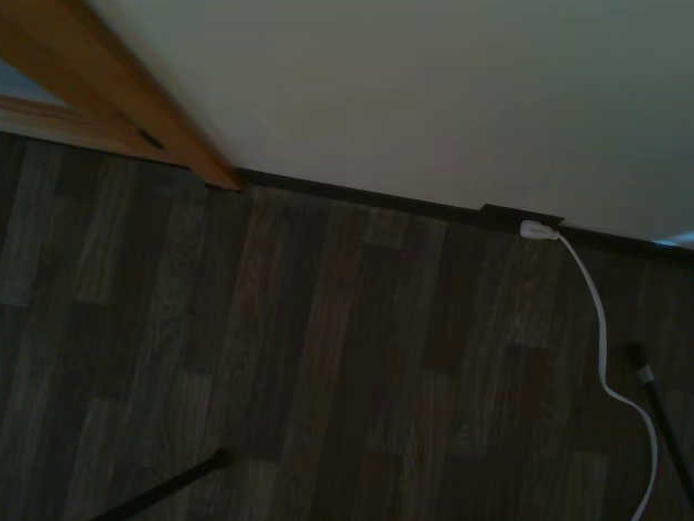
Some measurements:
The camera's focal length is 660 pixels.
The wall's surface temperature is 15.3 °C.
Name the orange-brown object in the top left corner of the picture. A wooden door frame
Would the point at (235, 249) be farther from the viewpoint than the point at (185, 50)? (Y/N) Y.
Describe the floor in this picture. Dark wood-look planks
depth from camera for the point at (613, 485)
Measure in mm. No need to be exact. 1081 millimetres.
Would you say the point at (367, 148) or the point at (431, 348) is farther from the camera? The point at (431, 348).
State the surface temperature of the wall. 15.3 °C
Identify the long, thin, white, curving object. It is a white electrical cable.
Estimate the distance between the camera and the white plug at (540, 229). Measure in mm. No need to be exact. 976 millimetres.
